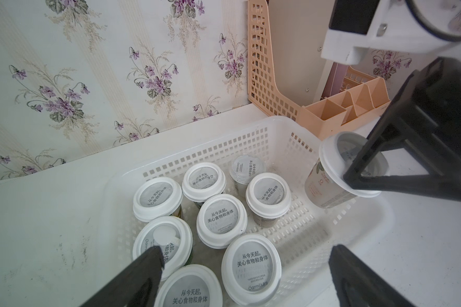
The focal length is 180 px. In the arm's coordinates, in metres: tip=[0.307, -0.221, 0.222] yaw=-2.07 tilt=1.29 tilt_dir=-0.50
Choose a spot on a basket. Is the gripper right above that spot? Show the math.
Basket: pixel (300, 229)
Where the gripper would land: (247, 302)
Gap right in the image ~ 0.095 m
Gap up in the image ~ 0.109 m
Image right, in the arm's axes = (cos(yaw), sin(yaw)) = (cos(-2.07), sin(-2.07)) = (-0.479, -0.878)
Image up, in the arm's axes = (-sin(yaw), cos(yaw)) = (0.878, -0.479)
Move = gap right * image right + gap up * image up = 0.095 * (-0.479, -0.878) + 0.109 * (0.878, -0.479) = (0.050, -0.136) m
New position = tip + move = (0.307, -0.221) + (0.050, -0.136) = (0.357, -0.357) m
Distance to move = sqrt(0.050**2 + (-0.136)**2) = 0.145 m
Lined up (within 0.02 m)? 0.145 >= 0.02, so no
